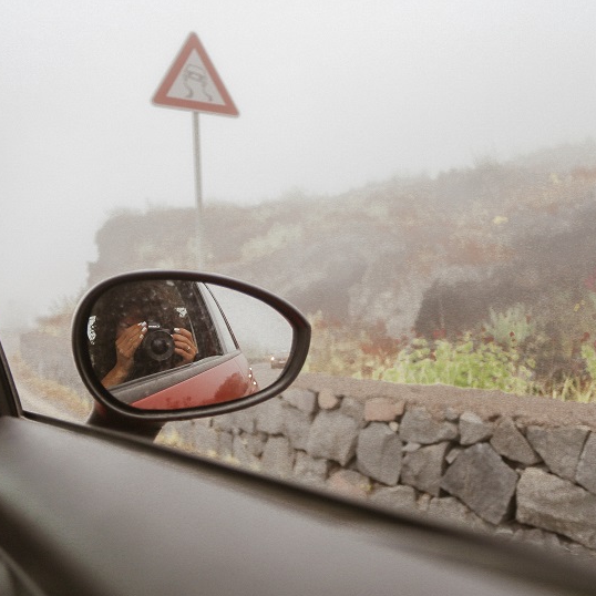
Input: What's the distance from my viewpoint to the green shrub near (461, 366)?
Output: 3.04 m
